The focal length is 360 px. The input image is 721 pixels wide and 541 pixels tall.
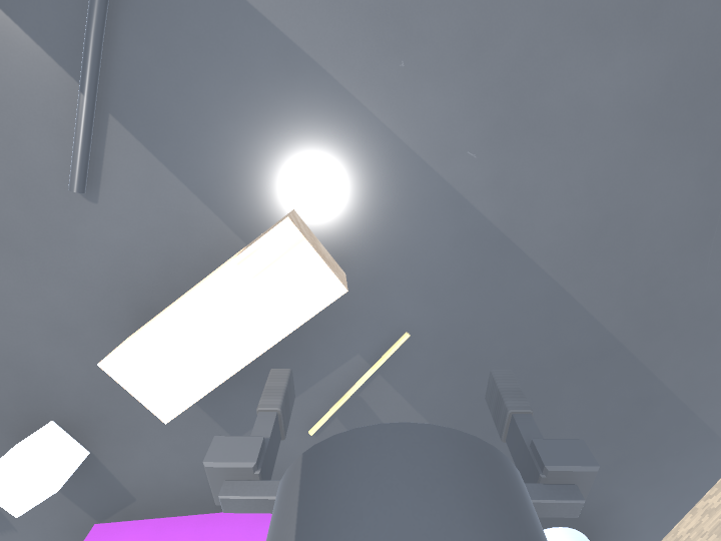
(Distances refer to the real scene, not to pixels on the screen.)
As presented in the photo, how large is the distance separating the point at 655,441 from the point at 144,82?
340 mm

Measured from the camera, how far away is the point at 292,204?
0.550 feet

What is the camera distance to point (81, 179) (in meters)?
0.153

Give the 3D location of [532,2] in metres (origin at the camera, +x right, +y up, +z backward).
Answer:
(0.072, 0.113, -0.152)

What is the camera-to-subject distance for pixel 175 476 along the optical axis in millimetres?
205

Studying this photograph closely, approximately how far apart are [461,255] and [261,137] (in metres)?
0.109

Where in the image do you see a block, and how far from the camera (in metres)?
[227, 319], 0.154 metres

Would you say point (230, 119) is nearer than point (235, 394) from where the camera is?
Yes

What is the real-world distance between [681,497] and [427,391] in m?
0.202

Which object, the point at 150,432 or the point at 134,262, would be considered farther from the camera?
the point at 150,432

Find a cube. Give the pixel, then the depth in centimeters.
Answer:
[38, 468], 17.0 centimeters

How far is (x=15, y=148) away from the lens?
0.498 ft

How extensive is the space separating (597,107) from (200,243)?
7.66 inches

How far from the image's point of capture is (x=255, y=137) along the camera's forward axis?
15.8 centimetres

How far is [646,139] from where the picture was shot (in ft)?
0.566

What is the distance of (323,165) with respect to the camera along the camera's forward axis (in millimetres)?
164

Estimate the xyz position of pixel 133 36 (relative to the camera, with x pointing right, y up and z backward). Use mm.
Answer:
(-90, 93, -144)

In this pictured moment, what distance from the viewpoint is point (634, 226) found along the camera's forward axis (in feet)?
0.606
